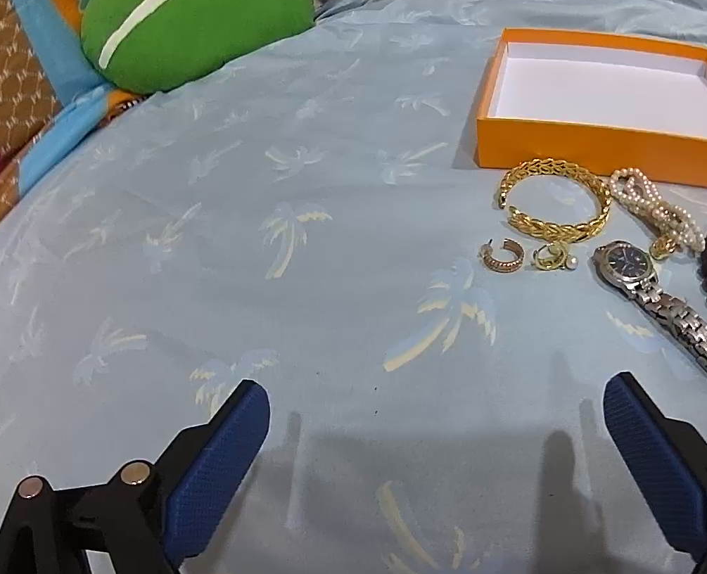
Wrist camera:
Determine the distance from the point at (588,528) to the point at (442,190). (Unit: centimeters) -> 17.8 cm
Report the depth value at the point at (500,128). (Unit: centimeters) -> 20.9 cm
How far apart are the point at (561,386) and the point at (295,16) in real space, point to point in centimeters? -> 61.3 cm
